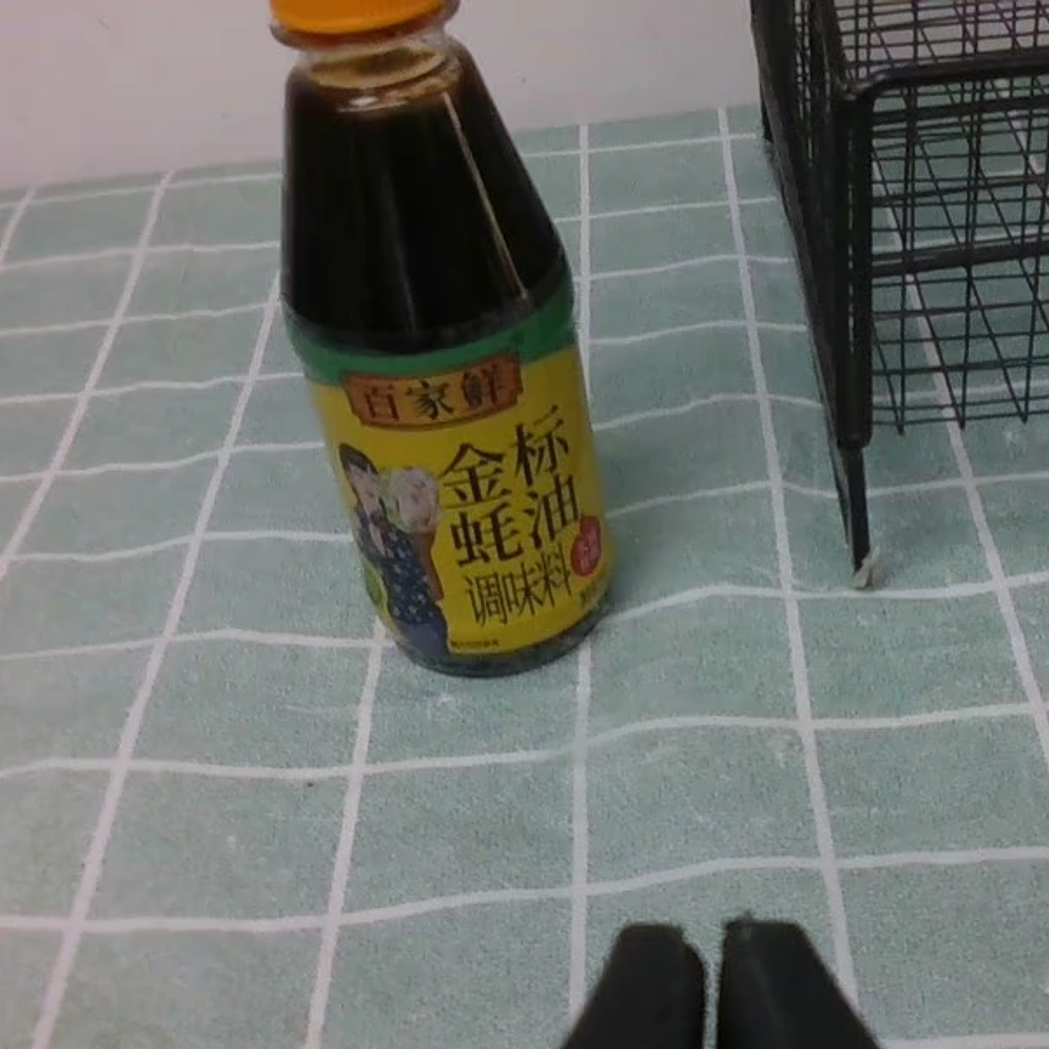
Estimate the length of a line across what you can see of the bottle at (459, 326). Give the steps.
Physical span ≈ 5.2 cm
Endpoints: (296, 349), (574, 310)
Span in pixels = √((574 - 296)² + (349 - 310)²) = 281 px
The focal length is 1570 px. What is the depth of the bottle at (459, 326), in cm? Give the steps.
Depth = focal length · physical span / span in pixels = 1570 · 5.2 / 281 = 29.1 cm
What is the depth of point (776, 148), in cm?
48.8
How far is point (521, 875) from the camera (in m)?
0.300
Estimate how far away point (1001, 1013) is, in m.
0.271
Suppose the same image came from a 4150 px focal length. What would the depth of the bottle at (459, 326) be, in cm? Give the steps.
Depth = focal length · physical span / span in pixels = 4150 · 5.2 / 281 = 76.8 cm
